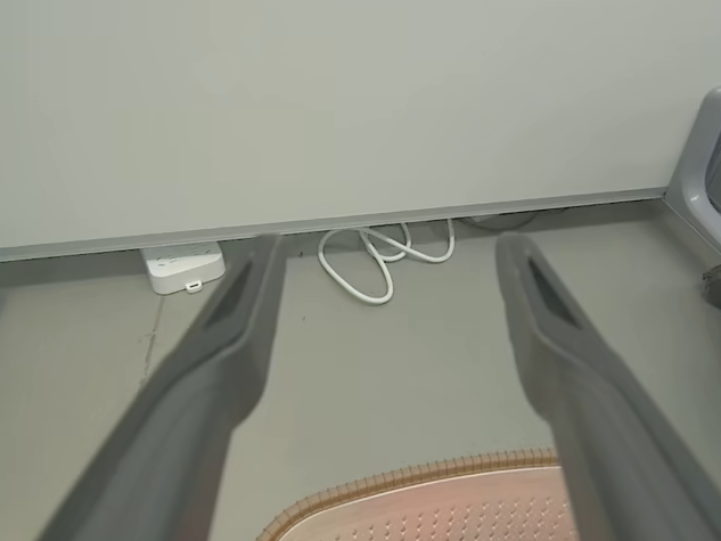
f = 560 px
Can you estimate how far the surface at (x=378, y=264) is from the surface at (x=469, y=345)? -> 17.4 centimeters
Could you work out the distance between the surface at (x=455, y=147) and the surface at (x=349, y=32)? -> 19.9 centimeters
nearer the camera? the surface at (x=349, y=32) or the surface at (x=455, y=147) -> the surface at (x=349, y=32)
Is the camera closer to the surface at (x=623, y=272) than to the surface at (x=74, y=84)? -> no
